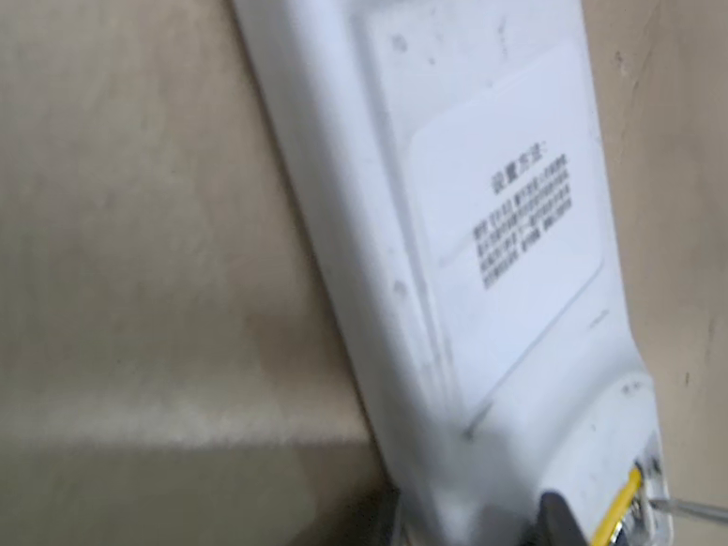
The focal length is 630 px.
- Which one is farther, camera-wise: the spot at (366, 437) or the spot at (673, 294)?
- Between the spot at (366, 437) and the spot at (673, 294), the greater distance from the camera belongs to the spot at (673, 294).
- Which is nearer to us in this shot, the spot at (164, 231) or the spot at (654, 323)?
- In the comparison between the spot at (164, 231) and the spot at (654, 323), the closer to the camera is the spot at (164, 231).
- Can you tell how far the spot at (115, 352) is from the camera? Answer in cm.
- The estimated depth of the spot at (115, 352) from the camera is 7.5 centimeters.
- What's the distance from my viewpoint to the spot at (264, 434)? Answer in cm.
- The picture puts the spot at (264, 434) at a depth of 8.9 centimeters.
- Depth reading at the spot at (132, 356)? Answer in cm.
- The spot at (132, 356) has a depth from the camera of 7.6 centimeters.
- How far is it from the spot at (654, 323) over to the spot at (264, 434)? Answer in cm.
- Taking depth into account, the spot at (654, 323) and the spot at (264, 434) are 11.9 centimeters apart.
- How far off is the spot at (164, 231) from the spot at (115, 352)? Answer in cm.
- The 3D distance between the spot at (115, 352) and the spot at (164, 231) comes to 1.3 centimeters.
